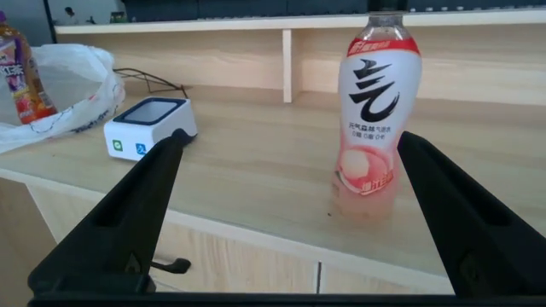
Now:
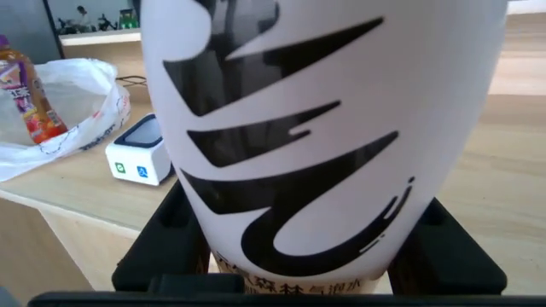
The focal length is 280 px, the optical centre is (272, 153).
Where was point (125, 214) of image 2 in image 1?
hidden
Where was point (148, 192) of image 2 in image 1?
hidden
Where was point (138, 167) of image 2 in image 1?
[137, 144]
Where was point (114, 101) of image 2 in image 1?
[111, 87]
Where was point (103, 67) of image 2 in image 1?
[101, 55]
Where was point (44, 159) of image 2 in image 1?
[34, 138]
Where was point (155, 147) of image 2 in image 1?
[157, 124]
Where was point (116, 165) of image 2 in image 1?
[113, 142]
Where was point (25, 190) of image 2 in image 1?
[12, 165]
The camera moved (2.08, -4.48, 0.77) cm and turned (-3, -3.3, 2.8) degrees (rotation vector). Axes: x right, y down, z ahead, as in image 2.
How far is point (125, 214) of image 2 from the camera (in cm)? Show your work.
Match in image 1: hidden, so can't triangulate
Estimated depth ≈ 35.7 cm
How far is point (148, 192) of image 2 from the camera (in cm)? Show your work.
Match in image 1: hidden, so can't triangulate
Estimated depth ≈ 39.5 cm
